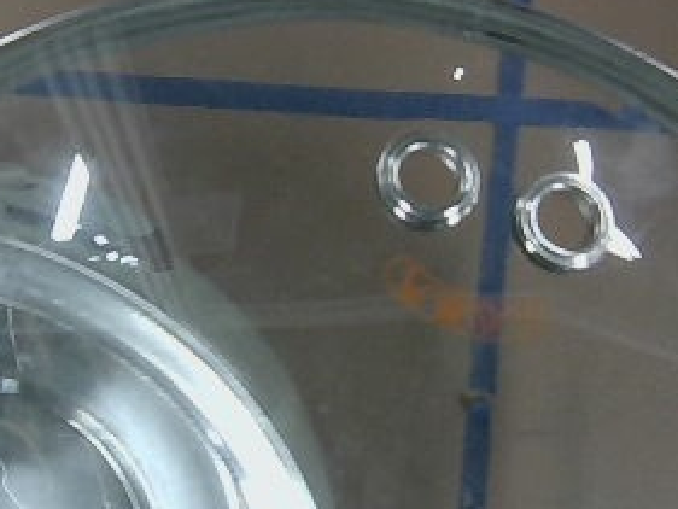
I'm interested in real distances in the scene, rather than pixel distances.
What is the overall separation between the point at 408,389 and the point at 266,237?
3.11 inches

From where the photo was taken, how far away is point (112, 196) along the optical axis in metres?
0.241

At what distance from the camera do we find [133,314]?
0.264m

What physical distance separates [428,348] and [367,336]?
24mm

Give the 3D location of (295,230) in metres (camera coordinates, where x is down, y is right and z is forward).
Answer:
(-0.009, -0.016, 0.418)

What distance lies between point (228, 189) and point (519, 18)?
0.742 feet

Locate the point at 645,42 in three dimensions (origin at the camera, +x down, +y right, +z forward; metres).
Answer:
(-0.078, 0.112, 0.422)

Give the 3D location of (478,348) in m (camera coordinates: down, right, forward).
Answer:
(0.036, 0.052, 0.426)

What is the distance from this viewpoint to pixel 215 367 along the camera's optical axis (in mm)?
278

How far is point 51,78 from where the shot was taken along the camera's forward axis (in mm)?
201

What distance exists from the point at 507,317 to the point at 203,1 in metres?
0.252

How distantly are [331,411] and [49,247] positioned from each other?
0.632ft

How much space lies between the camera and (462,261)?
1.412ft

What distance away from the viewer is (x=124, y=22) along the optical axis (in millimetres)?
200

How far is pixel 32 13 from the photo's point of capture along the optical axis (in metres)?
0.398

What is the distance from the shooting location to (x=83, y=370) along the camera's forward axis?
10.62 inches

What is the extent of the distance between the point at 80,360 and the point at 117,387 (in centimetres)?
1.3

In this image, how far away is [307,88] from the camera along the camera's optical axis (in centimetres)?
42.4
